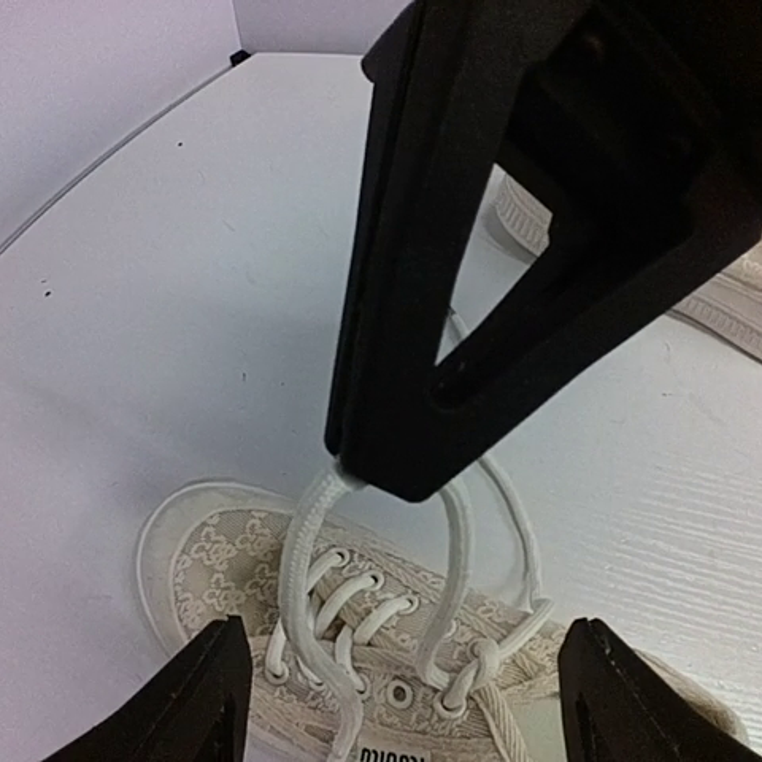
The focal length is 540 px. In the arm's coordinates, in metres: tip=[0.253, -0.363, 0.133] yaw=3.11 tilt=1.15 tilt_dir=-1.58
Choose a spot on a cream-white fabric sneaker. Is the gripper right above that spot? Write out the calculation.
Cream-white fabric sneaker: pixel (219, 548)
Where the gripper would land: (421, 682)
Offset right in the image: about -0.077 m
Offset up in the image: about 0.051 m
Image right, in the arm's axes = (cos(yaw), sin(yaw)) = (cos(3.11), sin(3.11)) = (-1.000, 0.032)
Image up, in the arm's axes = (-sin(yaw), cos(yaw)) = (-0.032, -1.000)
Move = offset right * image right + offset up * image up = -0.077 * (-1.000, 0.032) + 0.051 * (-0.032, -1.000) = (0.075, -0.053) m
New position = tip + move = (0.253, -0.363) + (0.075, -0.053) = (0.328, -0.416) m
Distance to move = sqrt(0.075^2 + (-0.053)^2) = 0.092 m
Lined up (within 0.02 m)? 0.092 >= 0.02, so no
